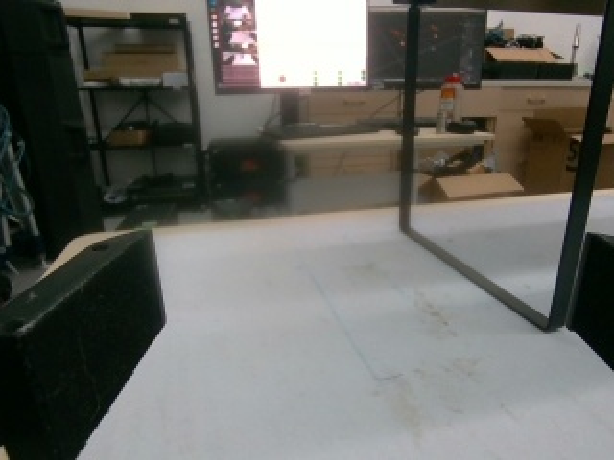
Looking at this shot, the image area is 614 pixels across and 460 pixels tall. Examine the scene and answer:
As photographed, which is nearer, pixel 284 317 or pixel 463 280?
pixel 284 317

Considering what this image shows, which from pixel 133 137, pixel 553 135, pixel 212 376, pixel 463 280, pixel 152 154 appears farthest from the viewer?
pixel 152 154

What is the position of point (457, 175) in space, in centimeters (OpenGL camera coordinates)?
(88.7, 32.2, -241.9)

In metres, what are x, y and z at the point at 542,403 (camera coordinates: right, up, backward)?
(0.108, -0.080, -0.186)

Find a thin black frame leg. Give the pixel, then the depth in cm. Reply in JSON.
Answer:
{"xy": [578, 181], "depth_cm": 20.8}

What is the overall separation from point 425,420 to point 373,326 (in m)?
0.08

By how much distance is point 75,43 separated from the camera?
2784 millimetres

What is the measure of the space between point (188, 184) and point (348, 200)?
4.626ft

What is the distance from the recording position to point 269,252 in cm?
36.9

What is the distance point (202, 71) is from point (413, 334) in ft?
10.16

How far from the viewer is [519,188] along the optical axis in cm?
230.1

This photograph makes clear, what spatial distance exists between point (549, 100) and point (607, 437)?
308.1 cm

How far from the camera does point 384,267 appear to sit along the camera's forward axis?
13.03 inches

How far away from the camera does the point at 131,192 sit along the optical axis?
276.9 cm

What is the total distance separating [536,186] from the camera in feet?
8.81

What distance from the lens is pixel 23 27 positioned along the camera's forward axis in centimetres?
184.3

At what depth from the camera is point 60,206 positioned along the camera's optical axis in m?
2.05

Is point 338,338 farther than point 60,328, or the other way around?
point 338,338
